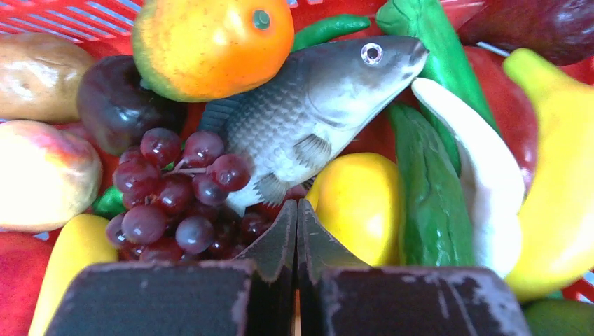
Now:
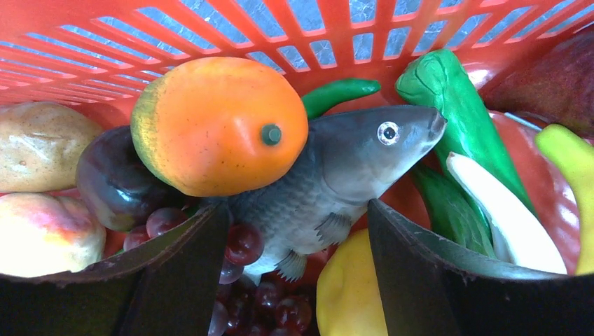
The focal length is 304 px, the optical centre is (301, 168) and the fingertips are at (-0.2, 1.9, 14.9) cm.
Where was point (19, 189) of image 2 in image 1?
[22, 113]
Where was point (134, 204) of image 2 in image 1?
[131, 122]
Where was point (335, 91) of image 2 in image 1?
[324, 26]
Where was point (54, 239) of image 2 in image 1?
[52, 159]
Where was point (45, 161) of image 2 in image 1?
[47, 85]
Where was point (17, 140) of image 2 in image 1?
[21, 62]
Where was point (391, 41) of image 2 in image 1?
out of view
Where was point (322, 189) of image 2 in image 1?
[305, 106]
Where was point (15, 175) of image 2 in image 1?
[18, 97]
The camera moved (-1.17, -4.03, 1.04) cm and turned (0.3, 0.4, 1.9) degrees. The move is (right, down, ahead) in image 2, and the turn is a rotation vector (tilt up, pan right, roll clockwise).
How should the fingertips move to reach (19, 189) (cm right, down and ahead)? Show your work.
Match in image 1: (22, 113)
Lens distortion: small
Corrected for the turn = (22, 113) rotated by (-0.3, -0.4, -1.9) degrees = (17, 124)
Parallax in y = 124 - 189 = -65 px
Pixels from centre = 124 - 168 = -44 px
Depth = (focal length × move down - pixels from centre × move ahead) / parallax = (304 × (-4.03) - (-44) × 1.04) / (-65) = (-1225.12 - (-45.76)) / (-65) = -1179.36 / (-65) = 18.1 cm
Right of the camera ≈ -17.0 cm
Down from the camera ≈ 1.2 cm
From the fingertips = (right, down, depth) - fingertips = (-17.0, 1.2, 18.1) - (-0.2, 1.9, 14.9) = (-16.8, -0.7, 3.2) cm
Between the fingers? no
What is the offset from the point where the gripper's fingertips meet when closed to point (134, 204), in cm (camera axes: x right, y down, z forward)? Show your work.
Match in image 1: (131, 122)
Lens distortion: small
Corrected for the turn = (131, 122) rotated by (-0.3, -0.4, -1.9) degrees = (127, 129)
Parallax in y = 129 - 204 = -75 px
Pixels from centre = 129 - 168 = -39 px
Depth = (focal length × move down - pixels from centre × move ahead) / parallax = (304 × (-4.03) - (-39) × 1.04) / (-75) = (-1225.12 - (-40.56)) / (-75) = -1184.56 / (-75) = 15.8 cm
Right of the camera = (x - centre x) × depth / focal length = (134 - 301) × 15.8 / 304 = -8.7 cm
Down from the camera = (y - centre y) × depth / focal length = (204 - 168) × 15.8 / 304 = 1.9 cm
From the fingertips = (right, down, depth) - fingertips = (-8.7, 1.9, 15.8) - (-0.2, 1.9, 14.9) = (-8.5, 0.0, 0.9) cm
Between the fingers? no
